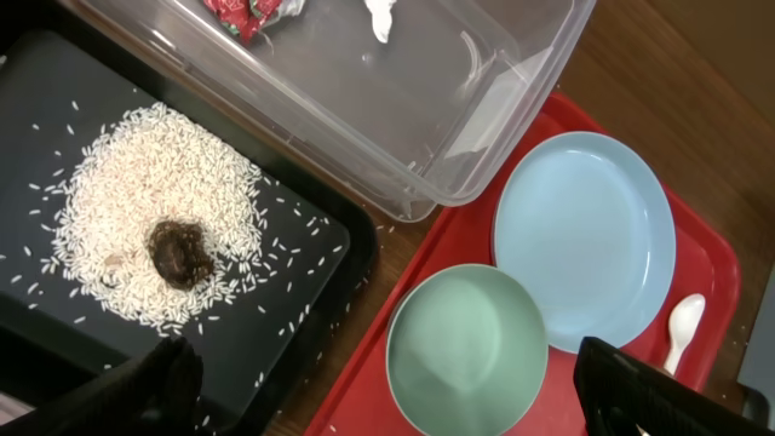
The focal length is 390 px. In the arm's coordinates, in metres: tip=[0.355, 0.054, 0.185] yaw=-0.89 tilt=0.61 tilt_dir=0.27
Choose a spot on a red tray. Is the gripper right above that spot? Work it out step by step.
Red tray: pixel (359, 411)
Going straight down, the gripper lands at: (314, 290)
Gap right in the picture ≈ 0.034 m
Gap up in the picture ≈ -0.088 m
Picture right, in the arm's axes = (cos(yaw), sin(yaw)) = (cos(-0.89), sin(-0.89)) = (0.629, -0.777)
Picture up, in the arm's axes = (-sin(yaw), cos(yaw)) = (0.777, 0.629)
Move = gap right * picture right + gap up * picture up = 0.034 * (0.629, -0.777) + (-0.088) * (0.777, 0.629) = (-0.047, -0.082) m
Goal = tip + move = (0.355, 0.054) + (-0.047, -0.082) = (0.308, -0.028) m
Length of the move = sqrt((-0.047)^2 + (-0.082)^2) = 0.095 m
Lined up (within 0.02 m)? 0.095 >= 0.02, so no
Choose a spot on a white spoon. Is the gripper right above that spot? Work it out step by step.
White spoon: pixel (687, 313)
Going straight down, the gripper lands at: (314, 290)
Gap right in the picture ≈ 0.343 m
Gap up in the picture ≈ -0.026 m
Picture right, in the arm's axes = (cos(yaw), sin(yaw)) = (cos(-0.89), sin(-0.89)) = (0.629, -0.777)
Picture up, in the arm's axes = (-sin(yaw), cos(yaw)) = (0.777, 0.629)
Move = gap right * picture right + gap up * picture up = 0.343 * (0.629, -0.777) + (-0.026) * (0.777, 0.629) = (0.196, -0.283) m
Goal = tip + move = (0.355, 0.054) + (0.196, -0.283) = (0.551, -0.229) m
Length of the move = sqrt(0.196^2 + (-0.283)^2) = 0.344 m
Lined up (within 0.02 m)? 0.344 >= 0.02, so no
